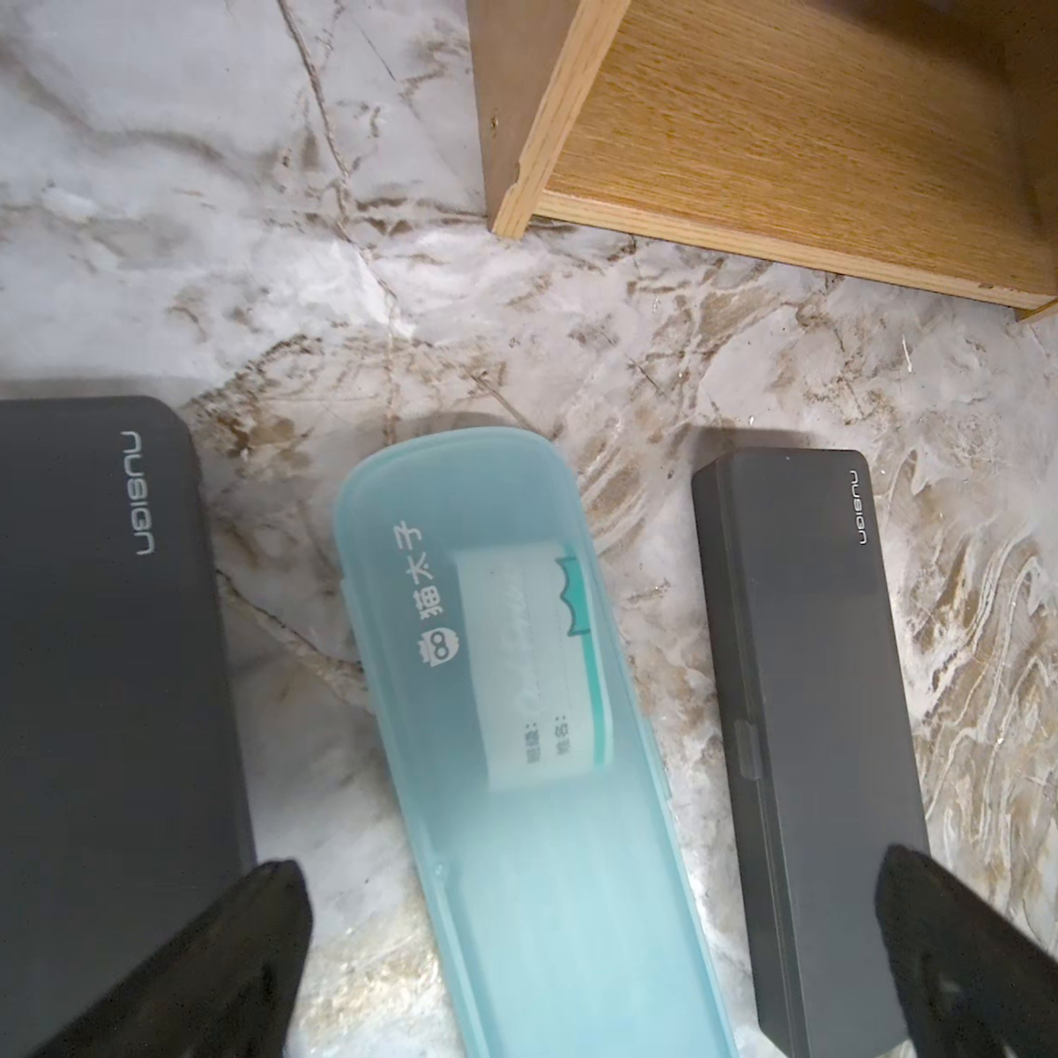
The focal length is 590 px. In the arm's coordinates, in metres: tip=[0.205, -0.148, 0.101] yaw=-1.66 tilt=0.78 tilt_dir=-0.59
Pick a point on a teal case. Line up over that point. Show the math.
Teal case: at (530, 780)
Spot straight below the gripper: (476, 802)
Gap right in the picture ≈ 0.015 m
Gap up in the picture ≈ 0.004 m
Picture right, in the arm's axes = (cos(yaw), sin(yaw)) = (cos(-1.66), sin(-1.66)) = (-0.089, -0.996)
Picture up, in the arm's axes = (-sin(yaw), cos(yaw)) = (0.996, -0.089)
Move = gap right × picture right + gap up × picture up = 0.015 × (-0.089, -0.996) + 0.004 × (0.996, -0.089) = (0.003, -0.015) m
New position = tip + move = (0.205, -0.148) + (0.003, -0.015) = (0.208, -0.163) m
Length of the move = √(0.003² + (-0.015)²) = 0.015 m
Lined up before the move (within 0.02 m)? 0.015 < 0.02, so yes
